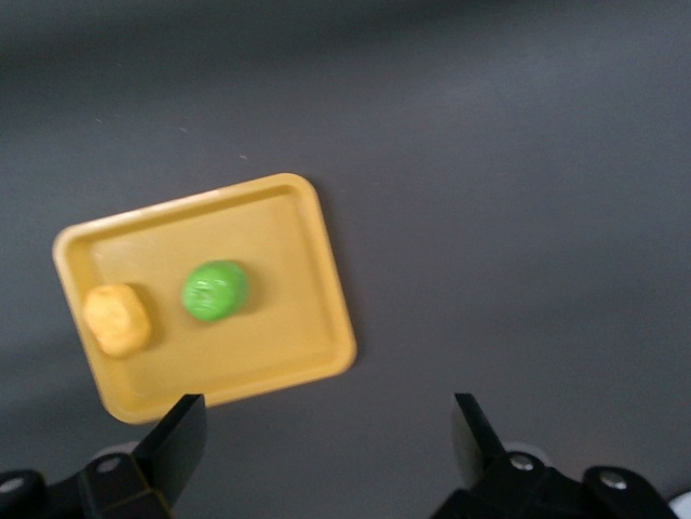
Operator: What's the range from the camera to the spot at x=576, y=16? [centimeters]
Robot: ~52.8cm
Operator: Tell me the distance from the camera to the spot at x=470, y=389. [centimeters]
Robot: ~58.6cm
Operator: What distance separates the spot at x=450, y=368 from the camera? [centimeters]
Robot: ~58.1cm
